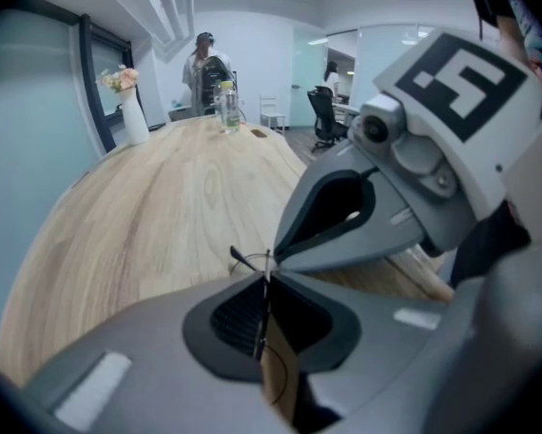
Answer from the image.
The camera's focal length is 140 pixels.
1. Looking at this photo, what's the depth of the pale wooden desk at (176, 203)?
0.189 meters
2. Camera-to-bottle at (229, 108) range?
0.389 meters
3. How far off is the spot at (324, 257) from whoever took this picture?
0.092 meters
4. camera to the spot at (241, 233) distance pls
0.159 meters
